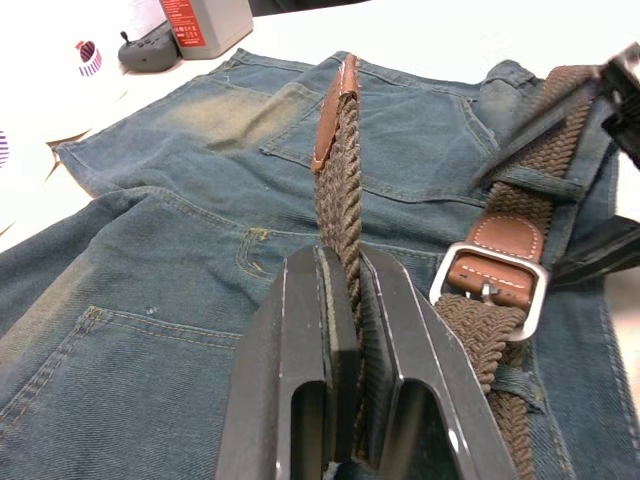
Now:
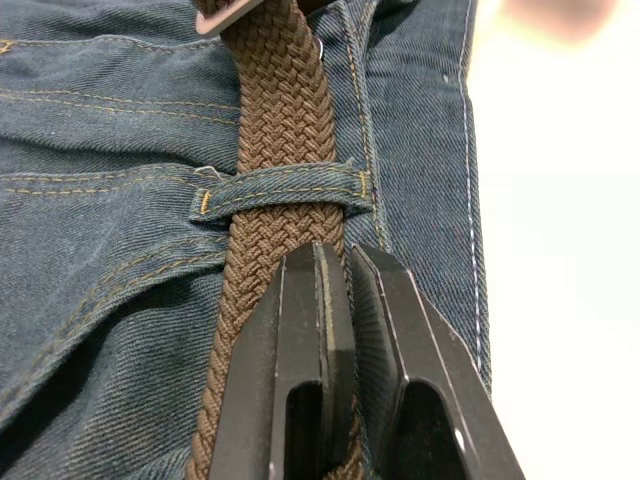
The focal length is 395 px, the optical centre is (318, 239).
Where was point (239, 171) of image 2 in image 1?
hidden
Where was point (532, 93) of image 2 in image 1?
out of view
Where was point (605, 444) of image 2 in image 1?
out of view
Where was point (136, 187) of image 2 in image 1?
hidden
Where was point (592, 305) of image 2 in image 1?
out of view
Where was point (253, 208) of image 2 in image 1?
hidden
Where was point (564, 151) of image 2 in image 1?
out of view
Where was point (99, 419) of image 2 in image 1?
out of view
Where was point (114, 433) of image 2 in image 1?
out of view
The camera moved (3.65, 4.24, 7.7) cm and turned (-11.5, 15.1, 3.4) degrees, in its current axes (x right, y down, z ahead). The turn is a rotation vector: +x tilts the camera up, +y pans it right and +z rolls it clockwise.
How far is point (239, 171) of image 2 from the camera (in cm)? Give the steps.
In image 1: hidden, so can't triangulate
Depth ≈ 11.0 cm
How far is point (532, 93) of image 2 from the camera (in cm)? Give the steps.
In image 1: out of view, so can't triangulate
Depth ≈ 14.3 cm
